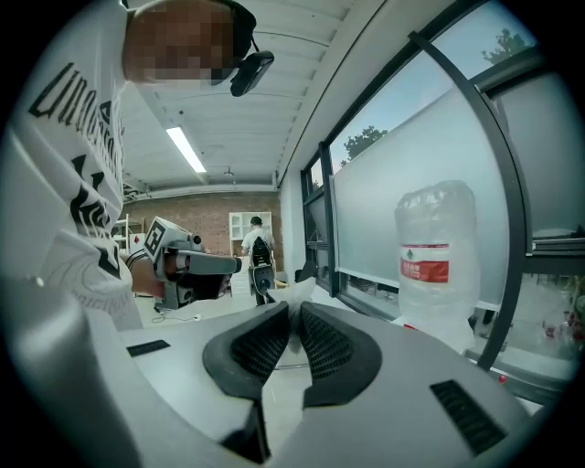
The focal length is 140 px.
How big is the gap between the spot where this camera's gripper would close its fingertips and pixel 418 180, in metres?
1.11

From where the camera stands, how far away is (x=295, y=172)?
2703mm

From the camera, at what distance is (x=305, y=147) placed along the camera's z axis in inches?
77.38

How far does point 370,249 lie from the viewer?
3.982 ft

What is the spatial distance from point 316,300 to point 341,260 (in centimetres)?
62.4

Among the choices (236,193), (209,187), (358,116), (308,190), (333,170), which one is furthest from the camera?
(236,193)

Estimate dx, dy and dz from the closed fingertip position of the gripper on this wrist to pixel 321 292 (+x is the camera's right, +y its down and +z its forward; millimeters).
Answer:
(415, 807, 1881)

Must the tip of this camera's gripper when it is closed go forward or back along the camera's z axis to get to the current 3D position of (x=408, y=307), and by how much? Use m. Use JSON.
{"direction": "forward", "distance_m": 0.227}

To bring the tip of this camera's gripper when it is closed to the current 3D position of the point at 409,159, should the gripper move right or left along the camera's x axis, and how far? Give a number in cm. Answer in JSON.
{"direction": "right", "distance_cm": 81.5}

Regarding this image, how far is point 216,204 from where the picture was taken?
10.541 feet

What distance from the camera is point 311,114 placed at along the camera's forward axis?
52.23 inches

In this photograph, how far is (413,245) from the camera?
31.4cm

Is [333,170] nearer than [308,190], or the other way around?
[333,170]

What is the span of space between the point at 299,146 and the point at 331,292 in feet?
7.27

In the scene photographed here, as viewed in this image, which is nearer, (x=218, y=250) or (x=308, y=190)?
(x=308, y=190)

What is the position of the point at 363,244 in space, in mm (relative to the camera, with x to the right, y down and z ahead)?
(695, 92, 1305)

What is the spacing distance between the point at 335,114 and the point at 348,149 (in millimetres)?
453

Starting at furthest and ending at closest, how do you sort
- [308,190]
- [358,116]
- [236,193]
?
[236,193]
[308,190]
[358,116]

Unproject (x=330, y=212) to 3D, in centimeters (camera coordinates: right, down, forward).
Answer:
(47.6, -30.3, 177.4)

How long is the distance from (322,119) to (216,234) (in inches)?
127.11

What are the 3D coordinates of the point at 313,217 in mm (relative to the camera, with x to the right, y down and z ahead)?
(331, -324, 2408)

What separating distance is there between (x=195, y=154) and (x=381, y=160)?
2.36 m

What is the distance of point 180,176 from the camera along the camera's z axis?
2551 mm

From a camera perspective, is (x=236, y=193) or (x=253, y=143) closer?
(x=253, y=143)

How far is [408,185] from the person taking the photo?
2.570 ft

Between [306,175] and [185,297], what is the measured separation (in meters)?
2.83

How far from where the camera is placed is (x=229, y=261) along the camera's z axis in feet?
0.70
